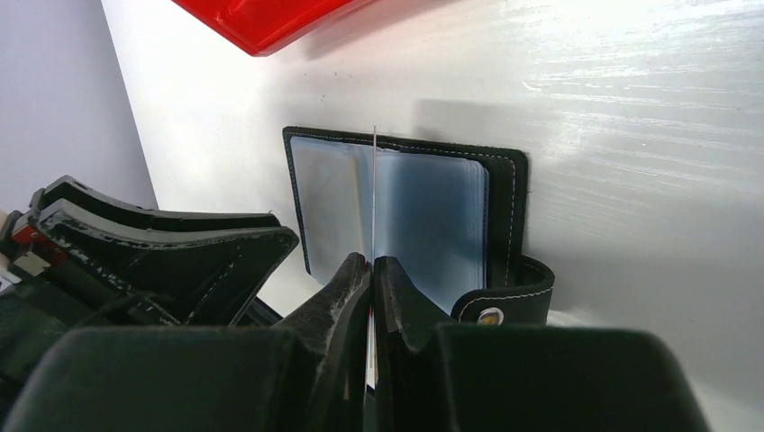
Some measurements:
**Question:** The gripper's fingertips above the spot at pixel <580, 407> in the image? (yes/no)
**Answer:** Yes.

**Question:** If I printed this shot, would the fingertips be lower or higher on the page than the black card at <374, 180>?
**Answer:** Lower.

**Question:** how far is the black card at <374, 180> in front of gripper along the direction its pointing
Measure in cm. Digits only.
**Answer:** 6.0

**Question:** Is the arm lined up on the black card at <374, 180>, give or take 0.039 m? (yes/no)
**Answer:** Yes.

